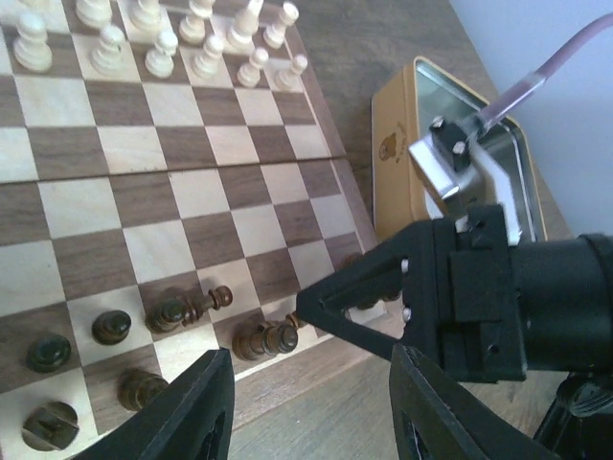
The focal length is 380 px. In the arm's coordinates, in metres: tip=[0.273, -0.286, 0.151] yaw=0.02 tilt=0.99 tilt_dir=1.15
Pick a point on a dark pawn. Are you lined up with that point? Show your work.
Dark pawn: at (50, 352)
Where the gripper would land if it went straight down: (185, 384)
Error right in the picture ≈ -0.059 m
Error up in the picture ≈ 0.010 m
Picture right, in the arm's axes = (cos(yaw), sin(yaw)) = (cos(0.02), sin(0.02)) = (1.000, 0.020)
Picture up, in the arm's axes = (-sin(yaw), cos(yaw)) = (-0.020, 1.000)
Move = error right * picture right + error up * picture up = -0.059 * (1.000, 0.020) + 0.010 * (-0.020, 1.000) = (-0.059, 0.009) m
New position = tip + move = (0.273, -0.286) + (-0.059, 0.009) = (0.214, -0.277) m
Length of the move = sqrt((-0.059)^2 + 0.009^2) = 0.060 m
Lined up (within 0.02 m)? 0.060 >= 0.02, so no
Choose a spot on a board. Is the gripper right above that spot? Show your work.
Board: at (149, 191)
Where the gripper would land if it went straight down: (185, 384)
Error right in the picture ≈ -0.033 m
Error up in the picture ≈ 0.097 m
Picture right, in the arm's axes = (cos(yaw), sin(yaw)) = (cos(0.02), sin(0.02)) = (1.000, 0.020)
Picture up, in the arm's axes = (-sin(yaw), cos(yaw)) = (-0.020, 1.000)
Move = error right * picture right + error up * picture up = -0.033 * (1.000, 0.020) + 0.097 * (-0.020, 1.000) = (-0.035, 0.096) m
New position = tip + move = (0.273, -0.286) + (-0.035, 0.096) = (0.238, -0.190) m
Length of the move = sqrt((-0.035)^2 + 0.096^2) = 0.102 m
Lined up (within 0.02 m)? 0.102 >= 0.02, so no
